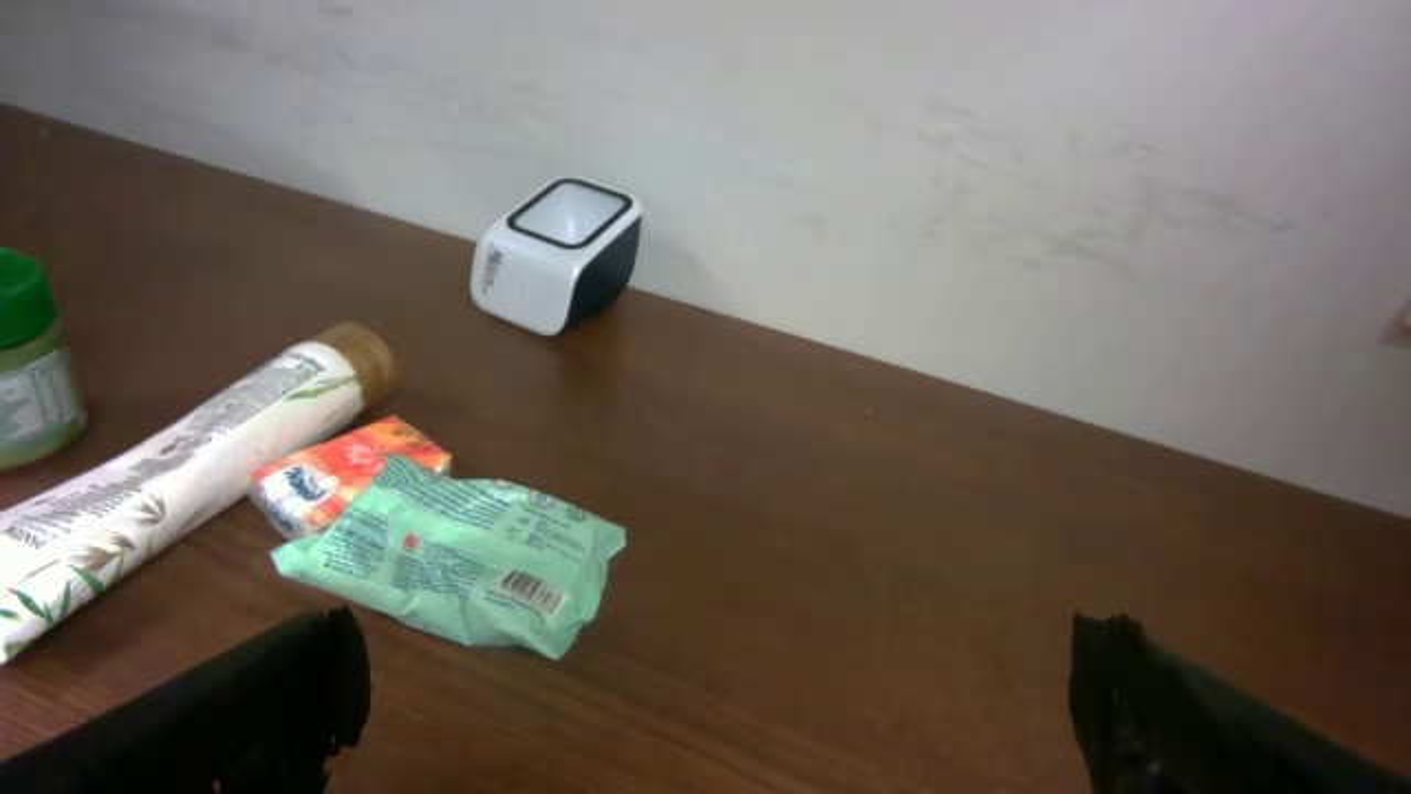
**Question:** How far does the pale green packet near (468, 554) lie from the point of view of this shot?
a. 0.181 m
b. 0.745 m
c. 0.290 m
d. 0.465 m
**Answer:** c. 0.290 m

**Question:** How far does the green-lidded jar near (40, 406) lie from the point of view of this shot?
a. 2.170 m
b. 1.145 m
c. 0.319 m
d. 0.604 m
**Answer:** c. 0.319 m

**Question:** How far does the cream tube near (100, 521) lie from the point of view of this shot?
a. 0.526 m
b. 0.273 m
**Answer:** b. 0.273 m

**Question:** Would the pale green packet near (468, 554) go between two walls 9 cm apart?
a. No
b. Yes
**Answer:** b. Yes

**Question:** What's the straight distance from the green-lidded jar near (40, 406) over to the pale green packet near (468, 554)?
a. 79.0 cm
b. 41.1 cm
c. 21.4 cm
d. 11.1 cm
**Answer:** c. 21.4 cm

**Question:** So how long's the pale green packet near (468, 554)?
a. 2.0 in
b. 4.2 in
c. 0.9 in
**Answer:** b. 4.2 in

